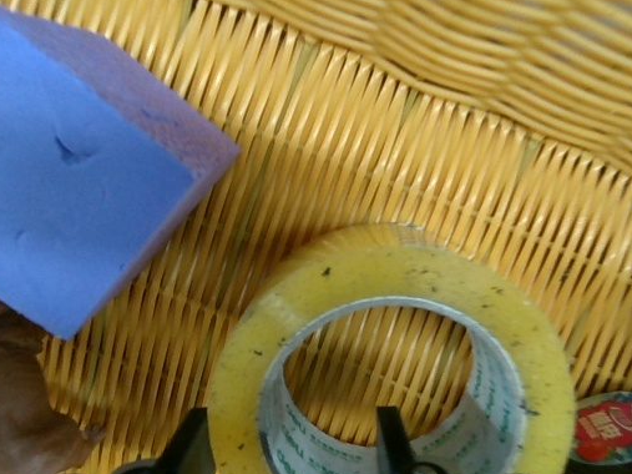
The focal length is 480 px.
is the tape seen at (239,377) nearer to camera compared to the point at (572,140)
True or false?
true
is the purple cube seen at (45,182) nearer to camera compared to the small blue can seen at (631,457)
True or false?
true
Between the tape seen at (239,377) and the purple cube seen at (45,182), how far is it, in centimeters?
7.1 centimeters
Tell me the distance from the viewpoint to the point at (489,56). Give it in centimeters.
14.4 centimeters
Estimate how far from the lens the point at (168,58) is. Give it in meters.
0.170 meters
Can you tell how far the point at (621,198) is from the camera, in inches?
6.8 inches
